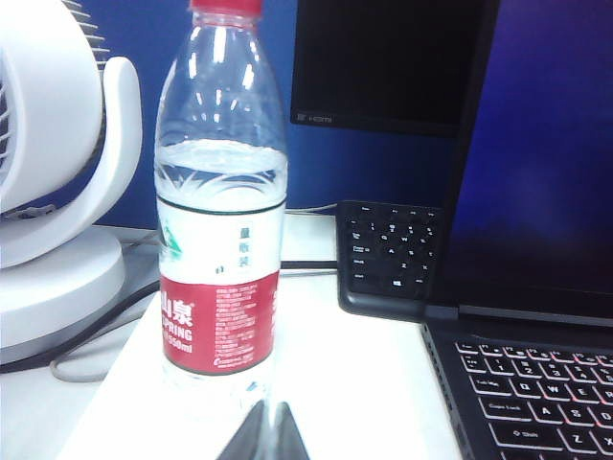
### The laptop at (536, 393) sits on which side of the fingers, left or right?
right

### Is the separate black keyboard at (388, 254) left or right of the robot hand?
right

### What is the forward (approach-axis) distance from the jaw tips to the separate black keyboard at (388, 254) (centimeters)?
27.0 centimeters

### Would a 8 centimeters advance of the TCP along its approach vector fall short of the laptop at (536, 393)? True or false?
true

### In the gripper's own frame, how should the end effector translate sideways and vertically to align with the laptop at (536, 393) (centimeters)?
right by 14.3 centimeters, down by 13.6 centimeters

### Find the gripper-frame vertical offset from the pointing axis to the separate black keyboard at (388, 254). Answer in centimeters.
down by 12.9 centimeters

